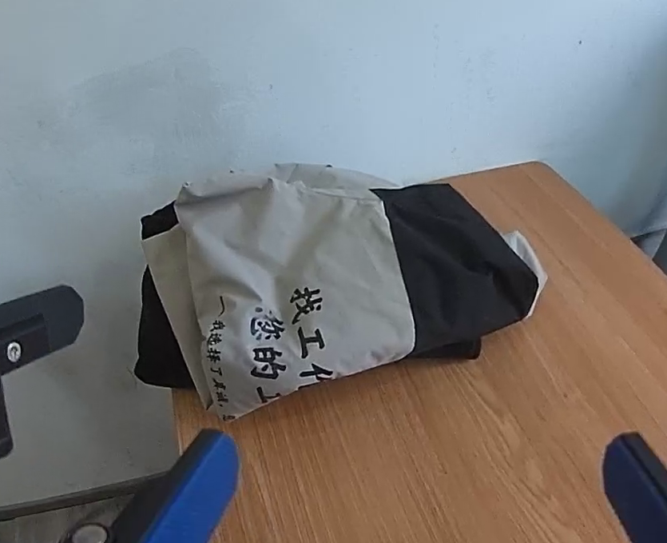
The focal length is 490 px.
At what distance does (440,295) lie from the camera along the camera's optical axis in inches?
18.72

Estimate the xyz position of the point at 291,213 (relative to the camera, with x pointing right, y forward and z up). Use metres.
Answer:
(-0.044, 0.510, 0.059)

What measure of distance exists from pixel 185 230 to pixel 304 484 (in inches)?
11.01

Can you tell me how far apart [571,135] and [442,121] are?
298 millimetres

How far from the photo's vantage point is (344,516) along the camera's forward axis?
0.427 meters

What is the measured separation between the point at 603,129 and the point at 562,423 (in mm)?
681

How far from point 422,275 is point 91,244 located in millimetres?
539

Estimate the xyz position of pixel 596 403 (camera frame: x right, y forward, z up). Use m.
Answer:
(0.290, 0.480, -0.148)

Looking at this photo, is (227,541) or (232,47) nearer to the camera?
(227,541)

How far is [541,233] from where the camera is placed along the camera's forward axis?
708mm

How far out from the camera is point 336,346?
0.437 metres

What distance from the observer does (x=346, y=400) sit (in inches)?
20.69

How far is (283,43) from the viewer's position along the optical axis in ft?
2.024

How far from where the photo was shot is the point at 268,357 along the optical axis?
1.405 feet

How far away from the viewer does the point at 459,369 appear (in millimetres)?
540

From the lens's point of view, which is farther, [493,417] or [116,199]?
[116,199]

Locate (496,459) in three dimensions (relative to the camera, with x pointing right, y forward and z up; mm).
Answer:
(160, 451, -190)

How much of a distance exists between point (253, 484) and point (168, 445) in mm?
767

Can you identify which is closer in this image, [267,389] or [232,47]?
[267,389]

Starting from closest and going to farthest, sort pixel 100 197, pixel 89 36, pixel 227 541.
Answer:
pixel 227 541, pixel 89 36, pixel 100 197

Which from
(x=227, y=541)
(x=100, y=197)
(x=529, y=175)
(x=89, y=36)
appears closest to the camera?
(x=227, y=541)

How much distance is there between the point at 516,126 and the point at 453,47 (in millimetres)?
213

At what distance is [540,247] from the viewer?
68.7 centimetres
